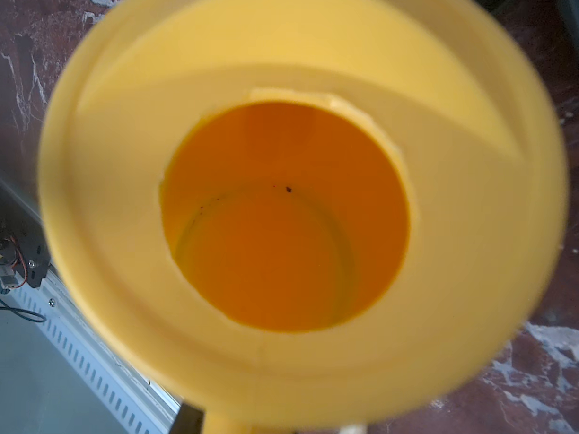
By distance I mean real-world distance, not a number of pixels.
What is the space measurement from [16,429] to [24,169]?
14.24 inches

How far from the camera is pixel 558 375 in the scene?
0.684 feet

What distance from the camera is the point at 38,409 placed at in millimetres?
377

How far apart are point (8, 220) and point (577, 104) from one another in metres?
0.523

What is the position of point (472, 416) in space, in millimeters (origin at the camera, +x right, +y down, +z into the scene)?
(111, 116, 223)

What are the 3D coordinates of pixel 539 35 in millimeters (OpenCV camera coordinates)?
(126, -88, 194)

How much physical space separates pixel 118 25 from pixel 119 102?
16 millimetres

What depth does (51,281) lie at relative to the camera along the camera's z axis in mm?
340

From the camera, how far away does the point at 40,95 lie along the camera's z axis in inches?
12.50

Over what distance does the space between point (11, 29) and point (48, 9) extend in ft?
0.242

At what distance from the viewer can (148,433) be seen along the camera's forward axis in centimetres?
31.1

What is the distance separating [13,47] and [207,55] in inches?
17.36

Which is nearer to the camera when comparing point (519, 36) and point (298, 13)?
point (298, 13)

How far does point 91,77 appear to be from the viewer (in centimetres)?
5.4

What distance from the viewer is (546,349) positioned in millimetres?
209

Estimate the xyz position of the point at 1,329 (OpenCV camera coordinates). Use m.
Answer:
(-0.414, 0.152, 0.390)

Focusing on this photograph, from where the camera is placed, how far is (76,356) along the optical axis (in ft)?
1.109

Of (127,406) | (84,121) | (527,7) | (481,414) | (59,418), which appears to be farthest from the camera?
(59,418)

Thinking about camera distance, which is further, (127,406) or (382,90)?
(127,406)

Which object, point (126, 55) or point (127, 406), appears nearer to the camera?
point (126, 55)

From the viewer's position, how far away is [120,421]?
0.324 m

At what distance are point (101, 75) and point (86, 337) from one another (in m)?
0.372

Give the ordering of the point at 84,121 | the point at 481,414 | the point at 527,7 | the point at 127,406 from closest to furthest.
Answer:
the point at 84,121, the point at 527,7, the point at 481,414, the point at 127,406
